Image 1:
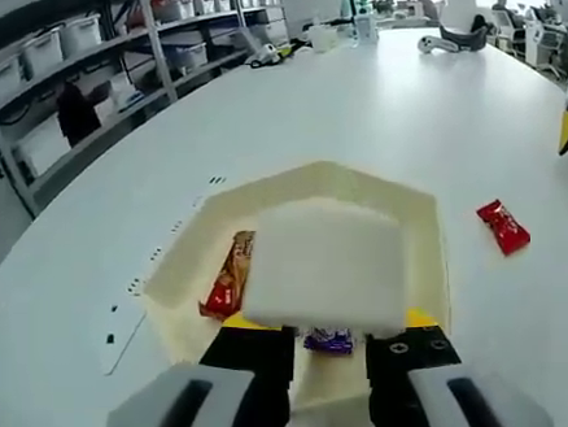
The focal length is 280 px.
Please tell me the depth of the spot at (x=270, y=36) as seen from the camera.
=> About 321.0 cm
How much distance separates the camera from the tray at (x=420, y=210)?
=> About 17.4 cm
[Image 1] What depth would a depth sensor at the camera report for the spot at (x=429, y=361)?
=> About 6.2 cm
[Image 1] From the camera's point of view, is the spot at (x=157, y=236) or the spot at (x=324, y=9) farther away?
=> The spot at (x=324, y=9)
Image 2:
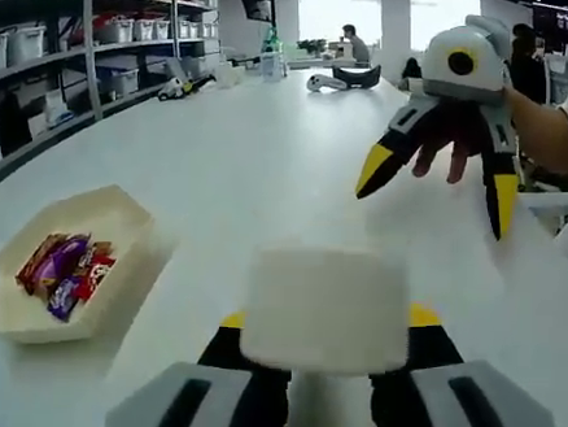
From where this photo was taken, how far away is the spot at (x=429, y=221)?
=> About 21.5 cm
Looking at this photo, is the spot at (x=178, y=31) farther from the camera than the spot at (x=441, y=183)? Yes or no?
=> Yes
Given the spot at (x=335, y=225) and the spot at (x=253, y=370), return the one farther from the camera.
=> The spot at (x=335, y=225)
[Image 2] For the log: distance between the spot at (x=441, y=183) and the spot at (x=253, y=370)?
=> About 27.6 cm
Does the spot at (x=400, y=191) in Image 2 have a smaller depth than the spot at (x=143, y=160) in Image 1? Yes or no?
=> Yes
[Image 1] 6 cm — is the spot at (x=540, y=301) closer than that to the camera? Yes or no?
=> No
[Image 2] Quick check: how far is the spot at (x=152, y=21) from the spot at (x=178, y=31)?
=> About 56.7 cm
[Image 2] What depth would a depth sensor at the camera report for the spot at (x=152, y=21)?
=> About 222.1 cm
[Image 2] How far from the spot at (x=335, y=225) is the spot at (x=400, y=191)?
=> About 8.7 cm
